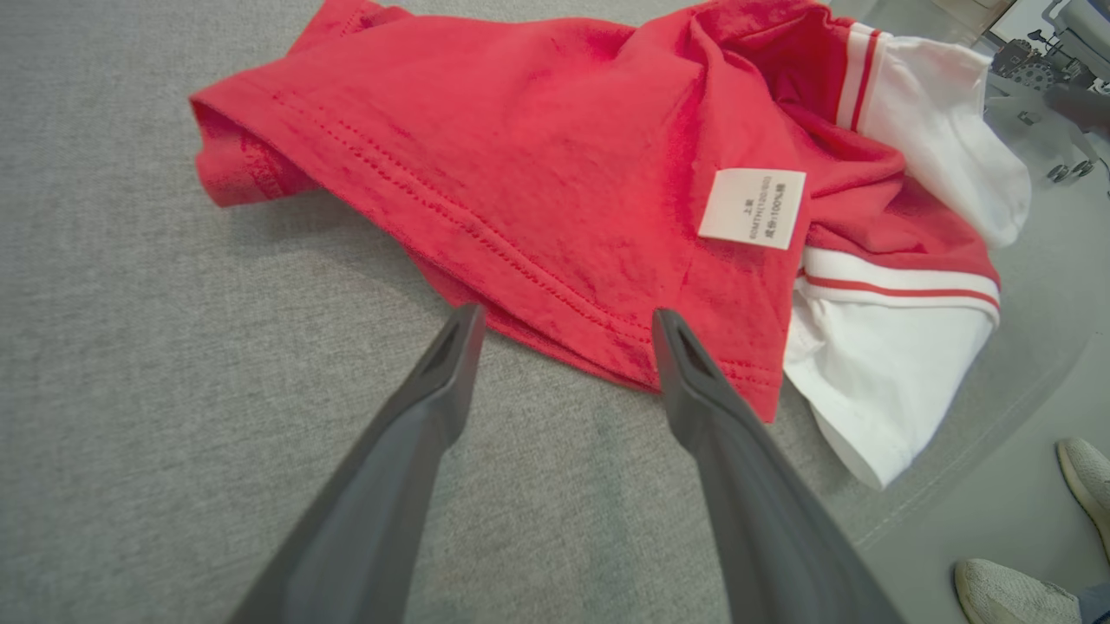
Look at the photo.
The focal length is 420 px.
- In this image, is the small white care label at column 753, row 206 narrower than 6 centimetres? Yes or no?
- yes
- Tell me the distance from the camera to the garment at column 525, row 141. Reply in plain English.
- Roughly 12.4 centimetres from the viewpoint.
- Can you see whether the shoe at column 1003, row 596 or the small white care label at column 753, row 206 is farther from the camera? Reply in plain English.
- the shoe
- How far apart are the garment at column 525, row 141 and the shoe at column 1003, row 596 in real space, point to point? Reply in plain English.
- The distance is about 67.9 centimetres.
